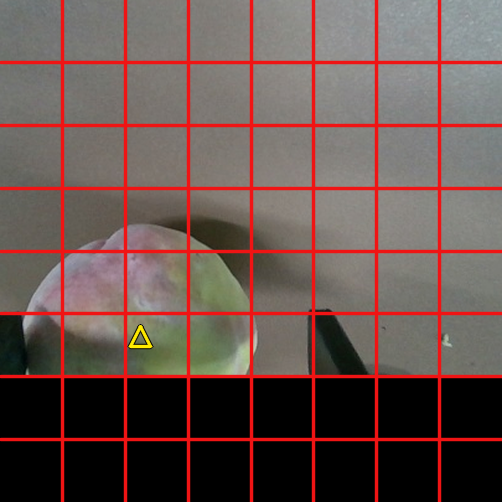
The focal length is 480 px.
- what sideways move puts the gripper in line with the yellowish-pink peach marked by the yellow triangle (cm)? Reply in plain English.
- The TCP must translate sideways to align with the yellowish-pink peach marked by the yellow triangle, by 0.6 cm left.
